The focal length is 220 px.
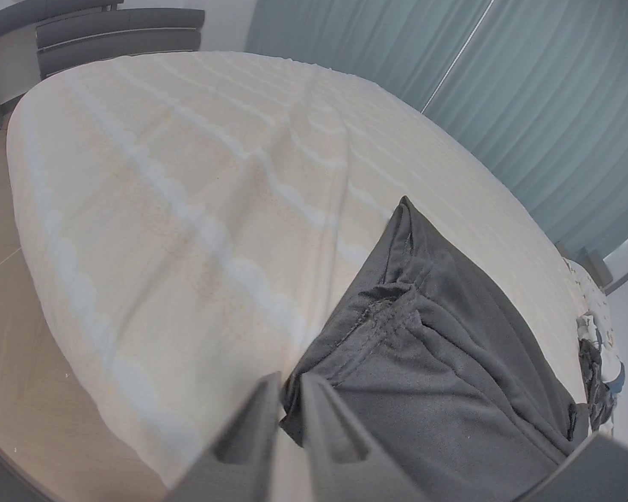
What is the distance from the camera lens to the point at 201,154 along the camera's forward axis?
16.1 cm

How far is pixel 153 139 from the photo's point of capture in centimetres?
15.0

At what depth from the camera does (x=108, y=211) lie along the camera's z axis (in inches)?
3.89

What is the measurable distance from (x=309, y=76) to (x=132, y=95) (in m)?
0.455

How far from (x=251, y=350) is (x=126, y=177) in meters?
0.142

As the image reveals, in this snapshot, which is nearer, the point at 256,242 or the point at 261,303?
the point at 261,303

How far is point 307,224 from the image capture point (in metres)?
0.161

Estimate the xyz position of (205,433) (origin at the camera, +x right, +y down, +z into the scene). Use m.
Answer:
(-0.043, 0.076, 0.067)

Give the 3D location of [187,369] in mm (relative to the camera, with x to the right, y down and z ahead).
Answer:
(-55, 52, 79)

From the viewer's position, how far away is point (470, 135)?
1163mm

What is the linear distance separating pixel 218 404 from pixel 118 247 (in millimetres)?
96

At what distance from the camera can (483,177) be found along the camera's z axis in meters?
0.676

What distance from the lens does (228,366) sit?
8.8 centimetres

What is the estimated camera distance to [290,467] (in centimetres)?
7.4

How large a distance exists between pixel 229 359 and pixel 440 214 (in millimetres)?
298

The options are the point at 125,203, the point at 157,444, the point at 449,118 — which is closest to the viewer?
the point at 157,444

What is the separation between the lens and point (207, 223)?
0.412 feet

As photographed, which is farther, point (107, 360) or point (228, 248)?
point (228, 248)

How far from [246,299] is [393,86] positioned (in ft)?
5.563

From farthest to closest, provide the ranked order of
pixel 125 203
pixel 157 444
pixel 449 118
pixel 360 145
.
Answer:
pixel 449 118 > pixel 360 145 > pixel 125 203 > pixel 157 444

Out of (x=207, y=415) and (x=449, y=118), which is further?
(x=449, y=118)

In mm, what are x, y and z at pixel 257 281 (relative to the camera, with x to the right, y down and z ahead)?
(-31, 17, 118)
